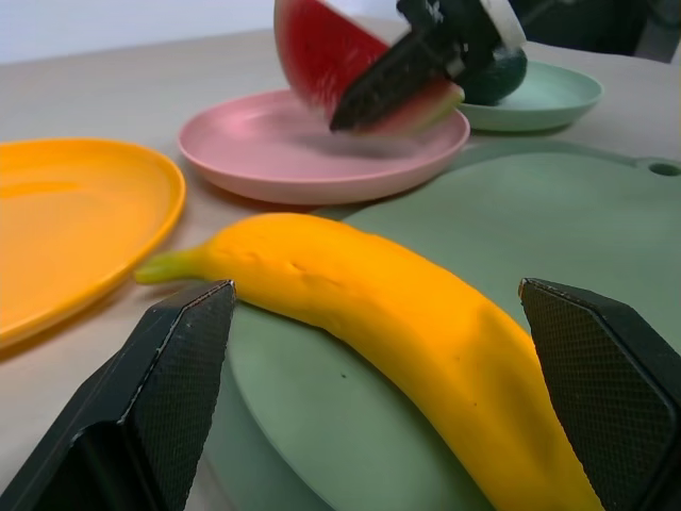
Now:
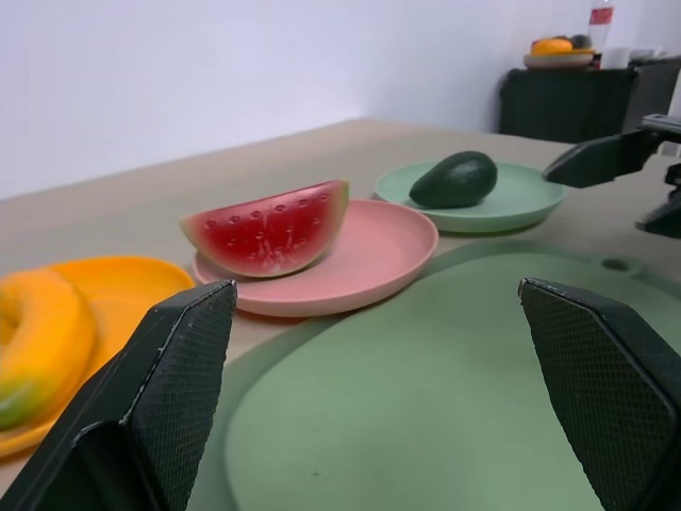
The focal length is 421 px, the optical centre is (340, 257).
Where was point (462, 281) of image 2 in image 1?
[492, 179]
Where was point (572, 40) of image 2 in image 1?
out of view
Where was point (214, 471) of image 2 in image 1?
hidden
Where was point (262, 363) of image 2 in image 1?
hidden
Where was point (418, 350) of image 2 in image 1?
[450, 247]
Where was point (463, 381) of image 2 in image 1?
[505, 281]
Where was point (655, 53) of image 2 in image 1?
out of view
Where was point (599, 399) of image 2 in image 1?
on the gripper
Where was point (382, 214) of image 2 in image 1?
hidden
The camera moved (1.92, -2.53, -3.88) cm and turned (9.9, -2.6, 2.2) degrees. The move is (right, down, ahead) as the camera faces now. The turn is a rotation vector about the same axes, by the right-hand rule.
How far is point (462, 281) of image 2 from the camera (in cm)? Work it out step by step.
In image 1: (492, 179)
Lens distortion: small
With the camera's turn undone = (492, 179) rotated by (-9.9, 2.6, -2.2) degrees = (509, 246)
Shift in x = 509 - 462 = 47 px
Pixels from centre = 509 - 340 = 169 px
Depth = (focal length * move right - pixels from centre * move ahead) / shift = (421 * 1.92 - 169 * (-3.88)) / 47 = (808.32 - (-655.72)) / 47 = 1464.04 / 47 = 31.1 cm
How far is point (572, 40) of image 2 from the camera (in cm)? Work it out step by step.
In image 1: out of view, so can't triangulate
Estimated depth ≈ 119.8 cm
